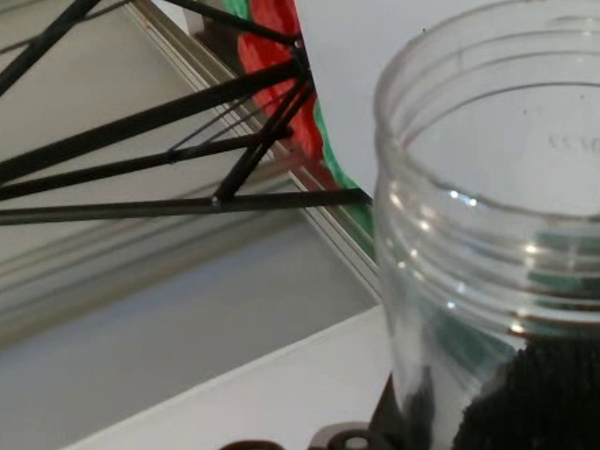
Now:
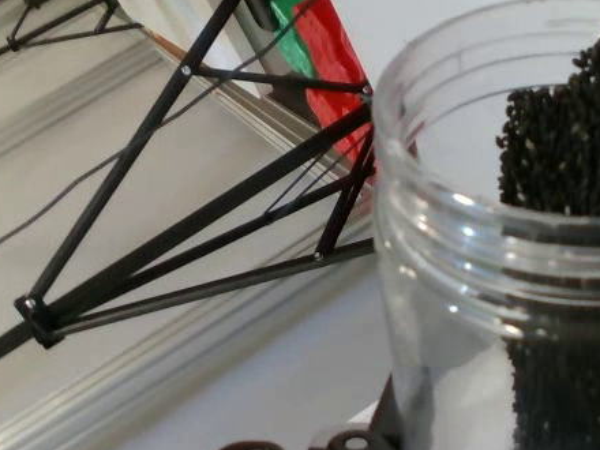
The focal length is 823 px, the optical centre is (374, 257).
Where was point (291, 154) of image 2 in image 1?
[203, 94]
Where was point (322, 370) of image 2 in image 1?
[195, 323]
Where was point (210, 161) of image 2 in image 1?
[126, 93]
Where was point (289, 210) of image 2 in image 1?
[195, 154]
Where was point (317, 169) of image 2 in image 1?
[230, 118]
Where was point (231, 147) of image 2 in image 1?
[150, 84]
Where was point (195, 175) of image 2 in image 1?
[107, 104]
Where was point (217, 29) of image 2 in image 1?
out of view
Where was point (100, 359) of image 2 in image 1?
out of view
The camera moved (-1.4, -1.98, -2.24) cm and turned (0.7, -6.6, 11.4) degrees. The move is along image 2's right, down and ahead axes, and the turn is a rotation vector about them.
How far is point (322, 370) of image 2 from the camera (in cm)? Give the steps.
Match in image 1: (195, 323)
Lens distortion: small
Corrected for the turn = (195, 323) rotated by (-0.7, 6.6, -11.4) degrees = (309, 356)
Shift in y = 356 - 370 = -14 px
Pixels from centre = 356 - 257 = 99 px
Depth = (focal length × move down - pixels from centre × move ahead) / shift = (823 × (-1.98) - 99 × (-2.24)) / (-14) = (-1629.54 - (-221.76)) / (-14) = -1407.78 / (-14) = 100.6 cm
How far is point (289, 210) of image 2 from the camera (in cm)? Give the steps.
Match in image 1: (195, 154)
Lens distortion: small
Corrected for the turn = (195, 154) rotated by (-0.7, 6.6, -11.4) degrees = (276, 193)
Shift in y = 193 - 210 = -17 px
Pixels from centre = 193 - 257 = -64 px
Depth = (focal length × move down - pixels from centre × move ahead) / shift = (823 × (-1.98) - (-64) × (-2.24)) / (-17) = (-1629.54 - 143.36) / (-17) = -1772.9 / (-17) = 104.3 cm
